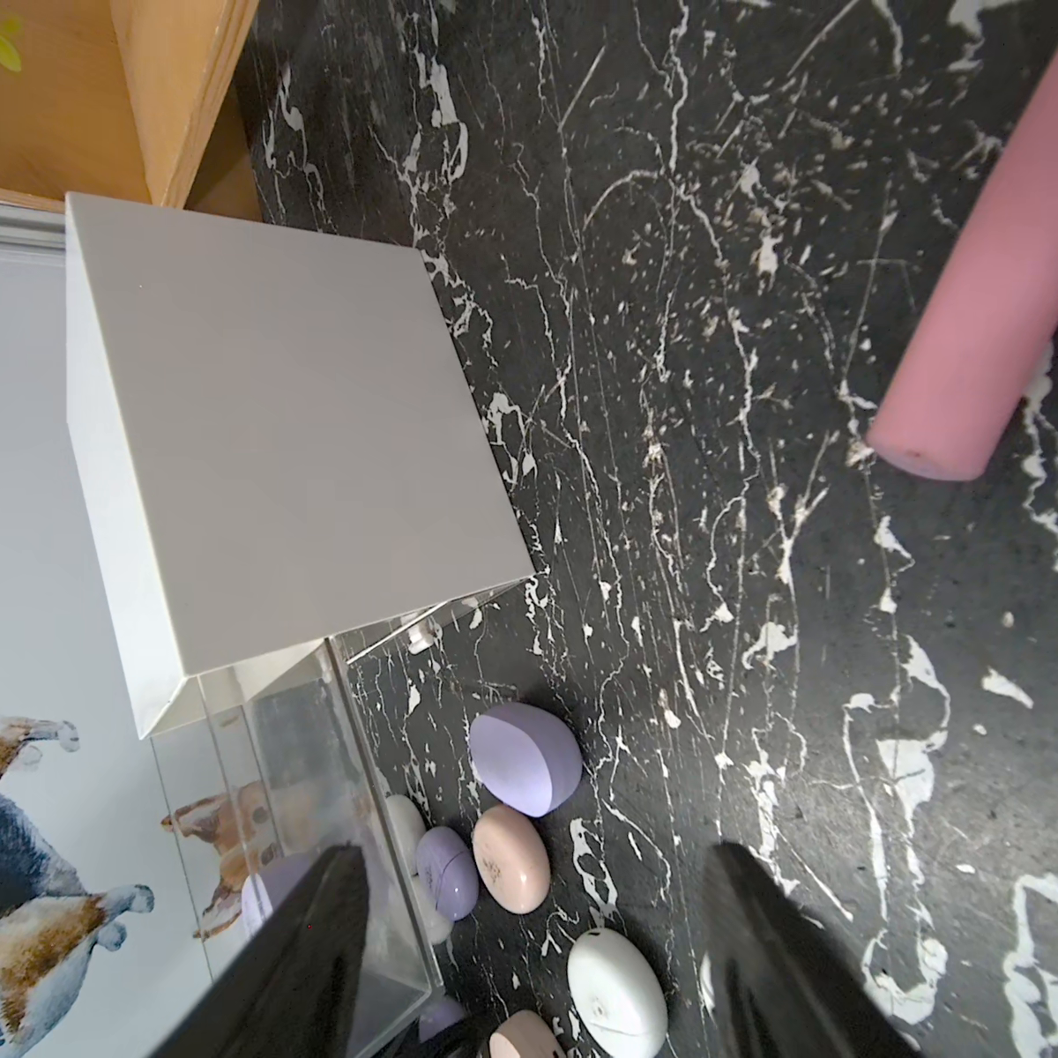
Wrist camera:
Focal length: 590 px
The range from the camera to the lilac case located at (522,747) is 26.5 centimeters.
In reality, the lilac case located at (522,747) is 5.4 centimeters wide.
